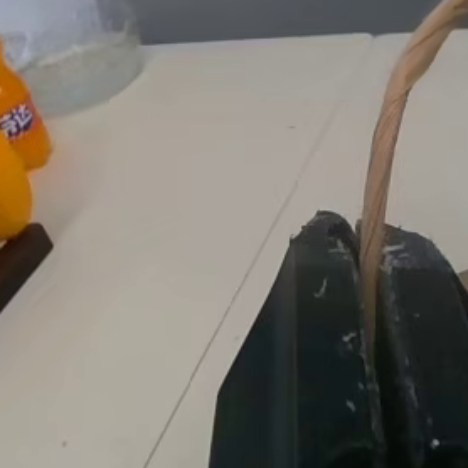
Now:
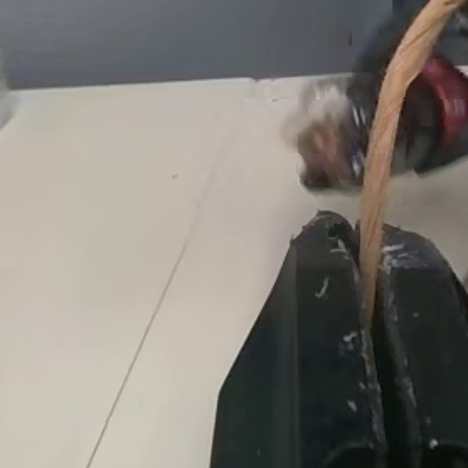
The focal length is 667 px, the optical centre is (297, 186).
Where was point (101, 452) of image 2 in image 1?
[201, 374]
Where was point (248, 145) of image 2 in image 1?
[361, 101]
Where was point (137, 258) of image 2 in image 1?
[247, 203]
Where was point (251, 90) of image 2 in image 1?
[369, 45]
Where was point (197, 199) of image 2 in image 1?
[308, 151]
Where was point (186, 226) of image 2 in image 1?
[295, 176]
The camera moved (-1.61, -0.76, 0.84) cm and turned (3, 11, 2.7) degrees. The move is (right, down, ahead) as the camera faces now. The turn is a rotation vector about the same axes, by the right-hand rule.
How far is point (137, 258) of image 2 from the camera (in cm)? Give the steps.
In image 1: (247, 203)
Lens distortion: small
With the camera's turn undone = (247, 203) rotated by (-3, -11, -2.7) degrees = (116, 245)
Parallax in x = 116 - 137 = -21 px
Pixels from centre = 116 - 297 = -181 px
Depth = (focal length · move right - pixels from centre · move ahead) / parallax = (667 · (-1.61) - (-181) · 0.84) / (-21) = (-1073.87 - (-152.04)) / (-21) = -921.83 / (-21) = 43.9 cm
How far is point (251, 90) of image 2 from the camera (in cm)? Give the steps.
In image 1: (369, 45)
Lens distortion: small
With the camera's turn undone = (369, 45) rotated by (-3, -11, -2.7) degrees = (235, 81)
Parallax in x = 235 - 251 = -16 px
Pixels from centre = 235 - 297 = -62 px
Depth = (focal length · move right - pixels from centre · move ahead) / parallax = (667 · (-1.61) - (-62) · 0.84) / (-16) = (-1073.87 - (-52.08)) / (-16) = -1021.79 / (-16) = 63.9 cm
